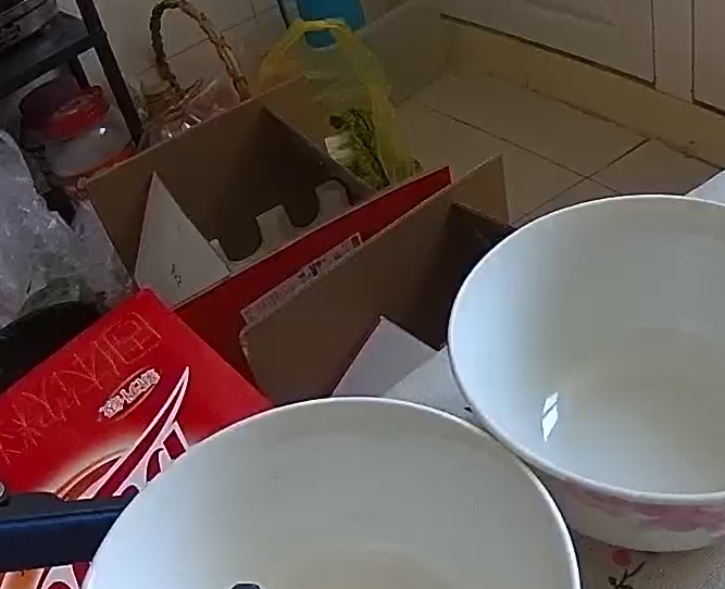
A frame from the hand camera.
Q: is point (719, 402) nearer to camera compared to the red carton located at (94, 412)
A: yes
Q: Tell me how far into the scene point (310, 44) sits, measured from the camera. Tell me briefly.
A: Looks like 1209 millimeters.
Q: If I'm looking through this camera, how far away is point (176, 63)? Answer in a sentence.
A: The camera is 1576 millimeters from point (176, 63).
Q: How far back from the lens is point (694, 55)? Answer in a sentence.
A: The camera is 1184 millimeters from point (694, 55).
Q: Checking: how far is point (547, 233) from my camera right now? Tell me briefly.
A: Depth: 235 millimeters.
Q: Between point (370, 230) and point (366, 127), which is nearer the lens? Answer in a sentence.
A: It looks like point (370, 230) is nearer.
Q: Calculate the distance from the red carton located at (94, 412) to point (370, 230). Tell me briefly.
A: Around 323 millimeters, point to point.
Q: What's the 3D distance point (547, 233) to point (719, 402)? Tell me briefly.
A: Somewhere around 73 millimeters.
